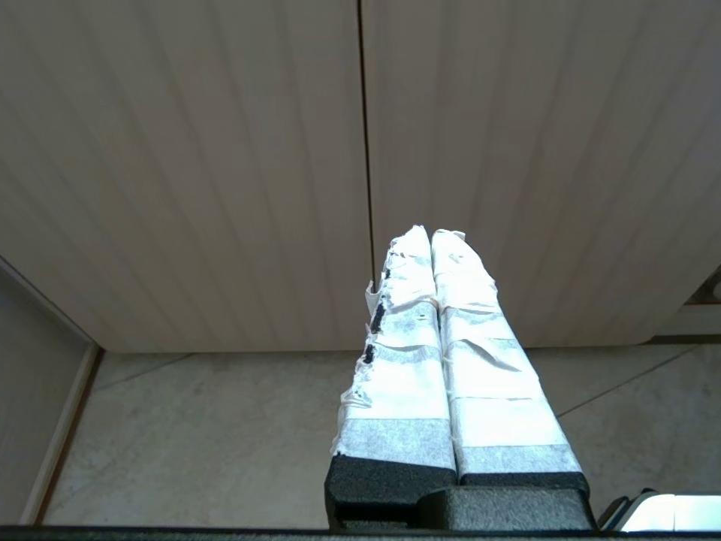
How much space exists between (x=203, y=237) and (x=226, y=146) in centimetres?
13.4

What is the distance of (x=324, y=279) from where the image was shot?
1.934ft

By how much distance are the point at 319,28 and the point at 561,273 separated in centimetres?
39.8

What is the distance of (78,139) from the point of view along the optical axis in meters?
0.42

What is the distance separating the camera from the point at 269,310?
65.2 cm

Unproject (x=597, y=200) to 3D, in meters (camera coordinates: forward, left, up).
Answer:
(0.466, -0.233, 0.069)

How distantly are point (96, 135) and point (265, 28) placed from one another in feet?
0.59

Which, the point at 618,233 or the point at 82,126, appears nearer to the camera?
the point at 82,126

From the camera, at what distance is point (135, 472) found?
70.5 cm

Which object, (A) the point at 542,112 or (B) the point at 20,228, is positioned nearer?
(A) the point at 542,112

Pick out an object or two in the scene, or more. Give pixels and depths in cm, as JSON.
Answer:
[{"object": "tiled floor", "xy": [222, 435], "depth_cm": 73.1}]

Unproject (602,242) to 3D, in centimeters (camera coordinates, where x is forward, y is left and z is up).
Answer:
(52.2, -26.7, 3.1)

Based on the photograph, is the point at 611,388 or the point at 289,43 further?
the point at 611,388

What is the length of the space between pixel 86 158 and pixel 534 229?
0.43m

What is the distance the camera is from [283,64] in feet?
1.17

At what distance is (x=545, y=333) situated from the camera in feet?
2.30

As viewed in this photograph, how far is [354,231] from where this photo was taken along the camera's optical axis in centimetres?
51.2

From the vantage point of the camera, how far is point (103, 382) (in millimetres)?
783
